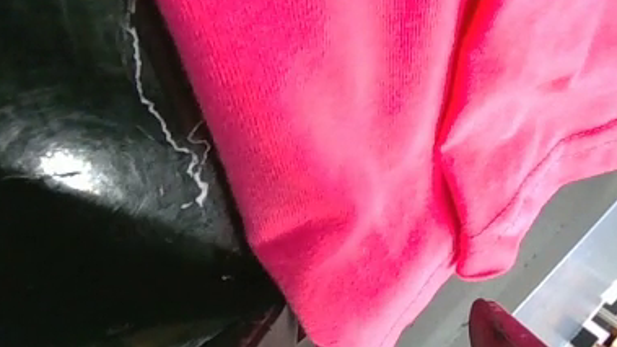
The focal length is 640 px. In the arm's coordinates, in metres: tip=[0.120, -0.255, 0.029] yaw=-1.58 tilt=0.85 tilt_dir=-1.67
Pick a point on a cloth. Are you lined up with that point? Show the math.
Cloth: at (433, 28)
Going straight down, the gripper lands at: (372, 302)
Gap right in the picture ~ 0.021 m
Gap up in the picture ~ 0.062 m
Picture right, in the arm's axes = (cos(yaw), sin(yaw)) = (cos(-1.58), sin(-1.58)) = (-0.009, -1.000)
Picture up, in the arm's axes = (-sin(yaw), cos(yaw)) = (1.000, -0.009)
Move = gap right * picture right + gap up * picture up = 0.021 * (-0.009, -1.000) + 0.062 * (1.000, -0.009) = (0.062, -0.022) m
Goal = tip + move = (0.120, -0.255) + (0.062, -0.022) = (0.182, -0.277) m
Distance to move = sqrt(0.062**2 + (-0.022)**2) = 0.066 m
Lined up (within 0.02 m)? 0.066 >= 0.02, so no
